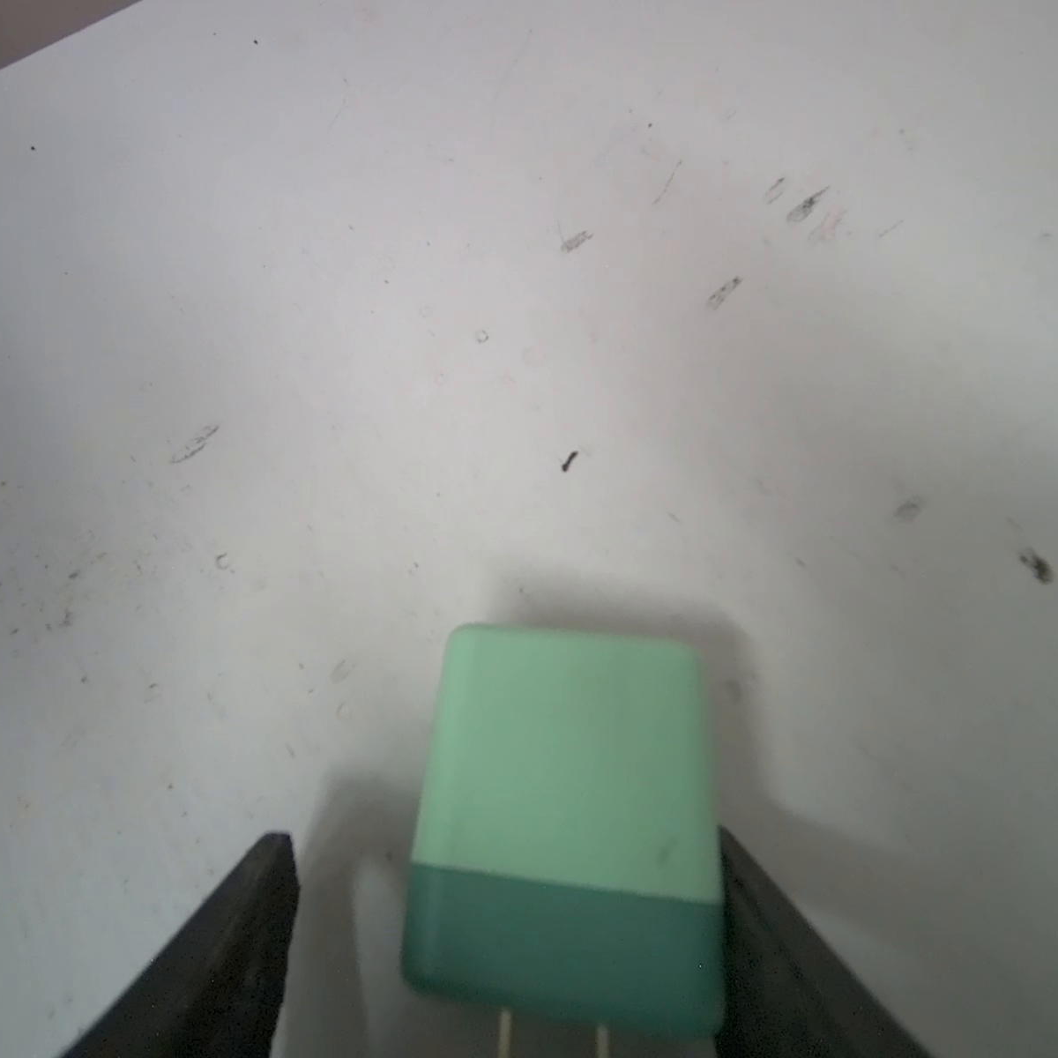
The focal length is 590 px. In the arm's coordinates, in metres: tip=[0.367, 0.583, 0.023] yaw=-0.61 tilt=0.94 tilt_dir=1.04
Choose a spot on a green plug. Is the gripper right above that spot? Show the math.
Green plug: pixel (565, 825)
Going straight down, the gripper lands at: (487, 858)
Error right in the picture ≈ 0.012 m
Error up in the picture ≈ 0.004 m
Picture right, in the arm's axes = (cos(yaw), sin(yaw)) = (cos(-0.61), sin(-0.61)) = (0.820, -0.573)
Picture up, in the arm's axes = (-sin(yaw), cos(yaw)) = (0.573, 0.820)
Move = error right × picture right + error up × picture up = 0.012 × (0.820, -0.573) + 0.004 × (0.573, 0.820) = (0.012, -0.004) m
Target = tip + move = (0.367, 0.583) + (0.012, -0.004) = (0.379, 0.579) m
Length of the move = √(0.012² + (-0.004)²) = 0.013 m
Lined up (within 0.02 m)? 0.013 < 0.02, so yes
